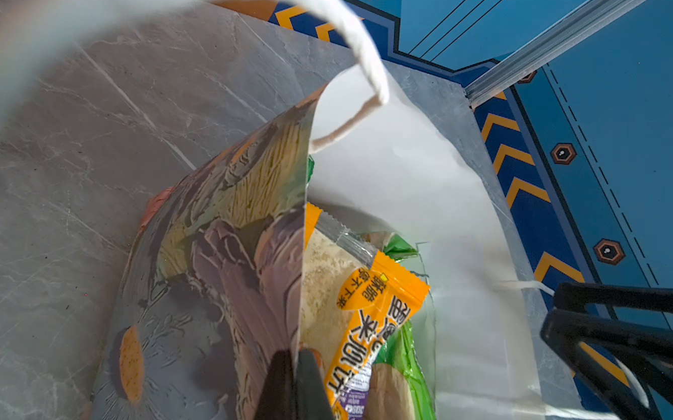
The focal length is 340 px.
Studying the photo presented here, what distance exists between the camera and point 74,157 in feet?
1.010

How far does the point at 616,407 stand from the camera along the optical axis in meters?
0.177

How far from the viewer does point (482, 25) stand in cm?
70.2

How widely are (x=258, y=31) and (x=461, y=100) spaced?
0.526m

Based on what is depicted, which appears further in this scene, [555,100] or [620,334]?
[555,100]

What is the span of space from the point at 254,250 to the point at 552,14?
86.4cm

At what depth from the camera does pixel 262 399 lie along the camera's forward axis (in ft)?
0.254

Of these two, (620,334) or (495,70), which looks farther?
(495,70)

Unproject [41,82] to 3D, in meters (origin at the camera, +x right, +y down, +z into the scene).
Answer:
(-0.307, -0.123, 0.306)

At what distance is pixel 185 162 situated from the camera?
0.376 m

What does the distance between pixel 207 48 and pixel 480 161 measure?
0.608m

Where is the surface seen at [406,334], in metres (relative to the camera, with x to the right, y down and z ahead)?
(0.041, 0.070, 0.223)

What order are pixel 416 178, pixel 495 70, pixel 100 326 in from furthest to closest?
1. pixel 495 70
2. pixel 100 326
3. pixel 416 178

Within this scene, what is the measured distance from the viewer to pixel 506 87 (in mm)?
867

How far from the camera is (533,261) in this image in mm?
833

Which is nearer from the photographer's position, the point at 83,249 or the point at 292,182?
the point at 292,182

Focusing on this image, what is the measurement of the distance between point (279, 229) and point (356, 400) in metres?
0.134

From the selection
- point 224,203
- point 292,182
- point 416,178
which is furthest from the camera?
point 416,178

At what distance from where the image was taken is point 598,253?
74.3cm

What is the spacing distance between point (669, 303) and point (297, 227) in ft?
0.718

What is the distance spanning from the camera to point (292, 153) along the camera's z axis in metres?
0.105

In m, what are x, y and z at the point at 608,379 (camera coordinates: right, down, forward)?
(0.123, 0.072, 0.181)

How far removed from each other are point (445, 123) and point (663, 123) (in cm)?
35.5
